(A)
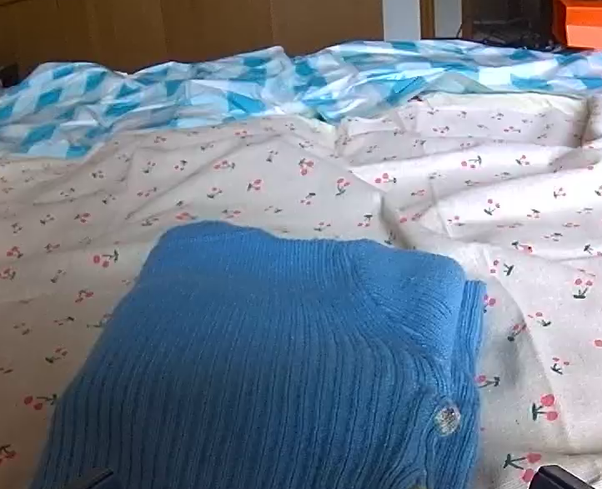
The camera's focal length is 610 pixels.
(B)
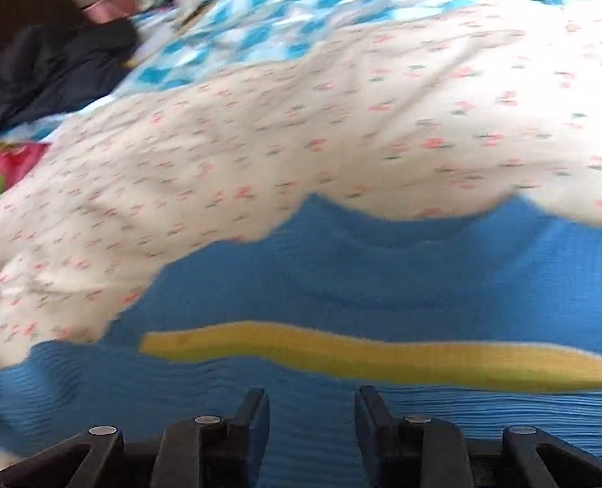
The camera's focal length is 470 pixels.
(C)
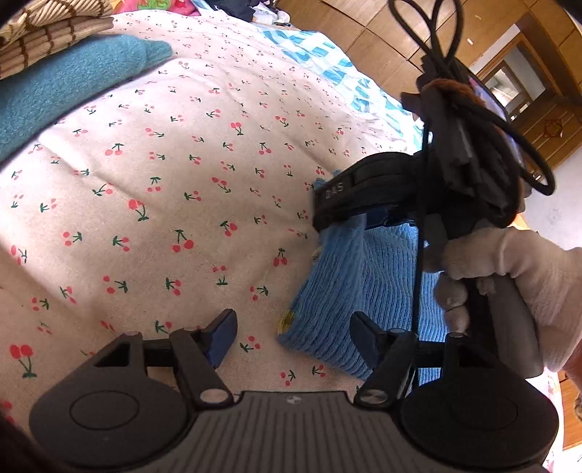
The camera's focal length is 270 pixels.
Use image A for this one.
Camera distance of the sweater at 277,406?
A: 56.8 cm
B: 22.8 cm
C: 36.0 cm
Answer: B: 22.8 cm
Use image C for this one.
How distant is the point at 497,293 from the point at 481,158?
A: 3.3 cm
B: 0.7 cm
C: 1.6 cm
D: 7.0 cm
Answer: D: 7.0 cm
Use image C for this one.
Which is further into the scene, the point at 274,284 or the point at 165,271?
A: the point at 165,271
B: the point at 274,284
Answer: B: the point at 274,284
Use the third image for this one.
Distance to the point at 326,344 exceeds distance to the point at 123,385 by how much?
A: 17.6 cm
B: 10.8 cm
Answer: B: 10.8 cm
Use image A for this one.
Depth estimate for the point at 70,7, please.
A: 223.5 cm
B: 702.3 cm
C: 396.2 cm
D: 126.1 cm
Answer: A: 223.5 cm
